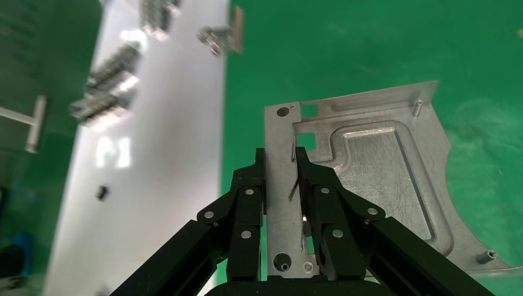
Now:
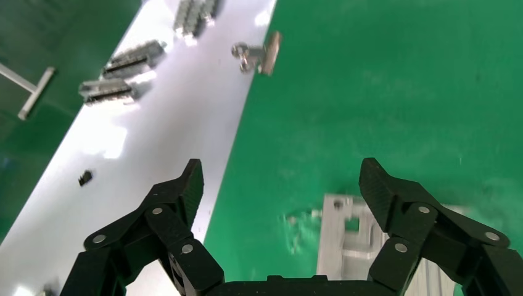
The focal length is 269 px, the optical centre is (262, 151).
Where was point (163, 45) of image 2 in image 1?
[135, 47]
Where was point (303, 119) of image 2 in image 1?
[281, 88]
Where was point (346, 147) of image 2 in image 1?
hidden
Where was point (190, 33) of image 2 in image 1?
[157, 28]
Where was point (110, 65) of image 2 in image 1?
[92, 80]
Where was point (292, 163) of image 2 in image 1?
hidden
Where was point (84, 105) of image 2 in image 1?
[79, 125]
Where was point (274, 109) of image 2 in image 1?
[251, 85]
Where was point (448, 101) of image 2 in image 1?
[415, 34]
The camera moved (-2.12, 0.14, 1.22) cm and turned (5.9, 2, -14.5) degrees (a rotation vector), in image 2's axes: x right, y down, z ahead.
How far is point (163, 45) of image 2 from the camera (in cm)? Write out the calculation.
In image 1: (135, 47)
Lens distortion: small
With the camera's turn undone = (135, 47) rotated by (-5.9, -2, 14.5) degrees = (155, 48)
Shift in x = 155 - 163 = -8 px, too small to triangulate
Depth ≈ 58.9 cm
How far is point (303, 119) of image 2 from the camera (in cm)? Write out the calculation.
In image 1: (281, 88)
Lens distortion: small
With the camera's turn undone = (281, 88) rotated by (-5.9, -2, 14.5) degrees = (283, 122)
Shift in x = 283 - 303 = -20 px
Pixels from centre = 283 - 262 = 21 px
Depth = (focal length * move right - pixels from centre * move ahead) / shift = (269 * (-2.12) - 21 * 1.22) / (-20) = (-570.28 - 25.62) / (-20) = -595.9 / (-20) = 29.8 cm
